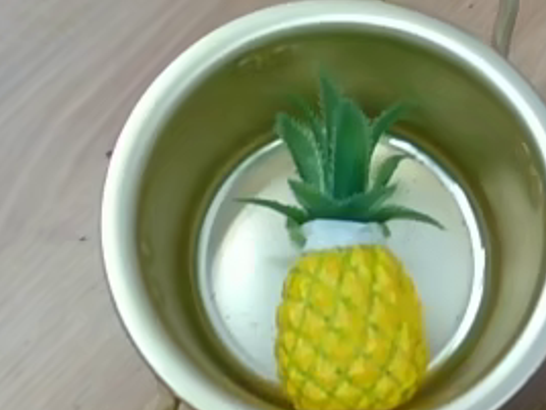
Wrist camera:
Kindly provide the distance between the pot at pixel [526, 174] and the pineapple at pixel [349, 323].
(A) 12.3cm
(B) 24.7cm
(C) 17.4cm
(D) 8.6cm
D
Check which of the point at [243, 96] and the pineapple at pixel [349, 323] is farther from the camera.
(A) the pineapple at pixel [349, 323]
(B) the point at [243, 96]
B
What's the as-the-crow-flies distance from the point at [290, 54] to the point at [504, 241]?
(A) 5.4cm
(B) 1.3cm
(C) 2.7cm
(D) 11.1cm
D
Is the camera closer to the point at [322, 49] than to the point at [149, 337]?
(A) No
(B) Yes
A
